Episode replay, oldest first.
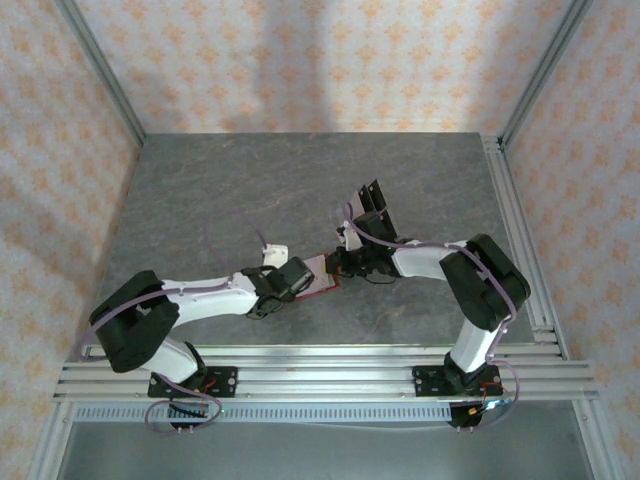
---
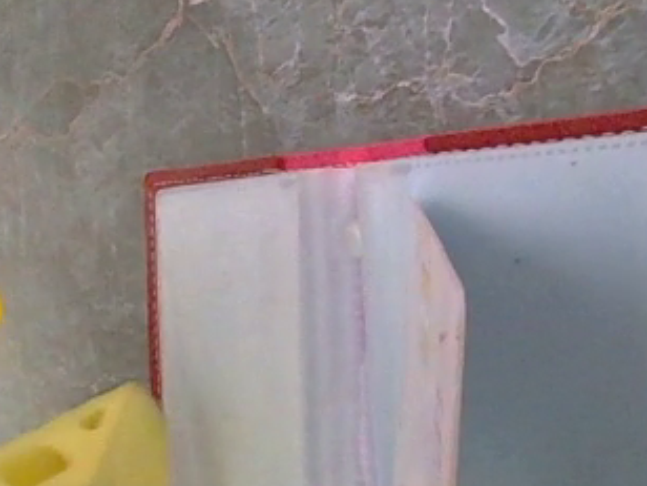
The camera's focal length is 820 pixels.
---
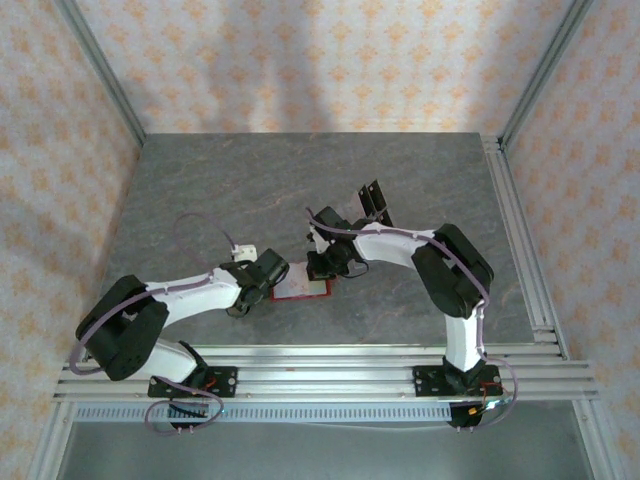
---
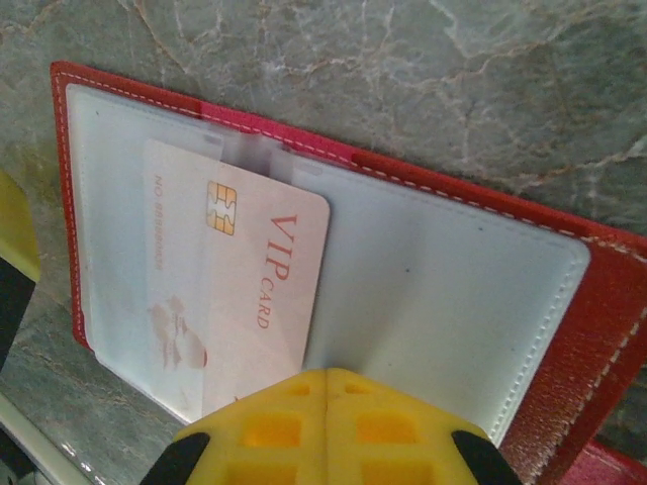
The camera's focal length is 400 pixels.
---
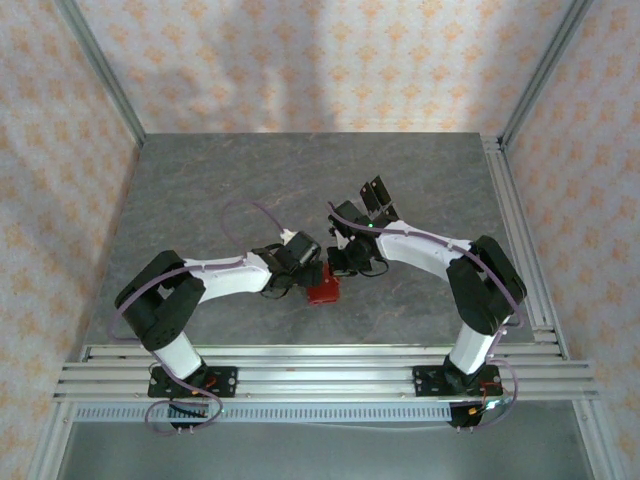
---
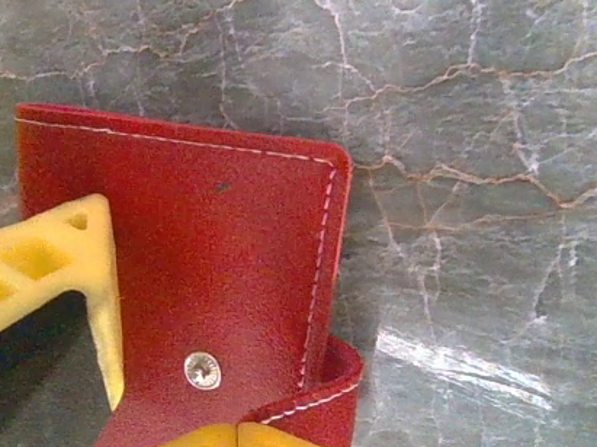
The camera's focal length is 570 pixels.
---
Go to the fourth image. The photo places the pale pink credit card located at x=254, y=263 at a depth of 9.9 cm.
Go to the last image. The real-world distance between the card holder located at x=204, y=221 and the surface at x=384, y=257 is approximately 3.8 cm.
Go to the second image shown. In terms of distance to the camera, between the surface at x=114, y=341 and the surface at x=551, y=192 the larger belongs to the surface at x=114, y=341.
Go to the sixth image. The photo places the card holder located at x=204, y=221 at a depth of 11.7 cm.
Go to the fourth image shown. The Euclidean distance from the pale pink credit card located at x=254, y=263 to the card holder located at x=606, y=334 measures 7.5 cm.
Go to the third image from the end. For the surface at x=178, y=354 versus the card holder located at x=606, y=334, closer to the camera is the card holder located at x=606, y=334.
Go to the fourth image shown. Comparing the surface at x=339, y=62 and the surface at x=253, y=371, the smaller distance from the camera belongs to the surface at x=339, y=62.
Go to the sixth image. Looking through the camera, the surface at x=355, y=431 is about 13.5 cm away.
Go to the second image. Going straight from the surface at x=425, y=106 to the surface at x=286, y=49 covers 4.2 cm.
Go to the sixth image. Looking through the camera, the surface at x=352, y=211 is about 12.1 cm away.
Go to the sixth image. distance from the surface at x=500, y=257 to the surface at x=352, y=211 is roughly 3.0 cm
